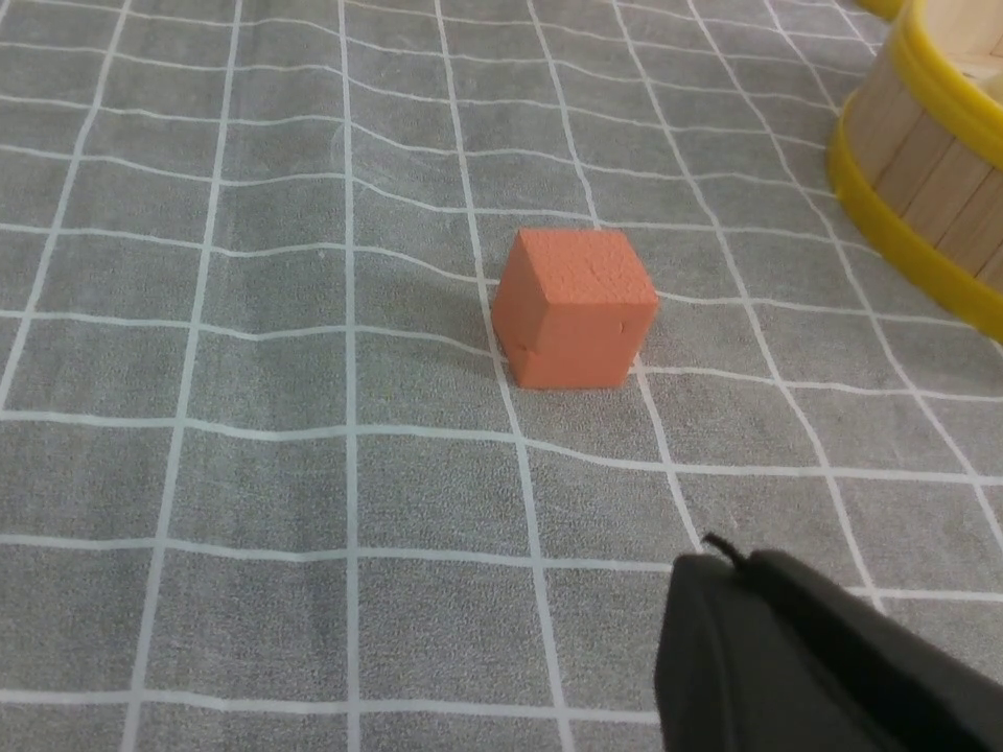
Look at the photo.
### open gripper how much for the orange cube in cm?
5.2 cm

